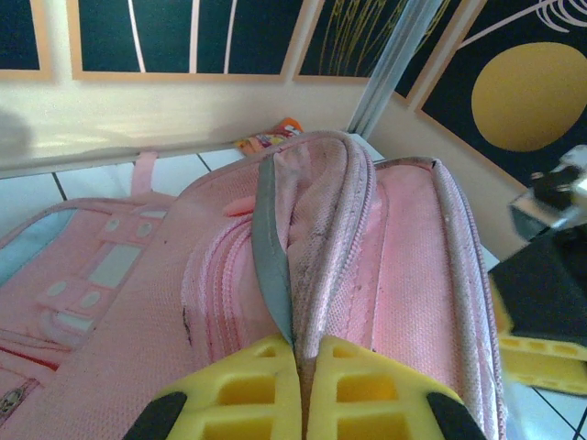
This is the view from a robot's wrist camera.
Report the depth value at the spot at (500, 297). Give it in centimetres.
18.5 centimeters
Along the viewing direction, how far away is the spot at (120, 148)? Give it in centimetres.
52.2 centimeters
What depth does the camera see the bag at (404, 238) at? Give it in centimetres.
12.4 centimeters
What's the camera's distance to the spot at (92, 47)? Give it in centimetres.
42.0 centimeters
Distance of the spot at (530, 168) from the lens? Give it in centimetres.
63.1 centimeters
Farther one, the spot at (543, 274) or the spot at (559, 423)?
the spot at (559, 423)
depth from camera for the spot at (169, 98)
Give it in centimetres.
52.2 centimeters
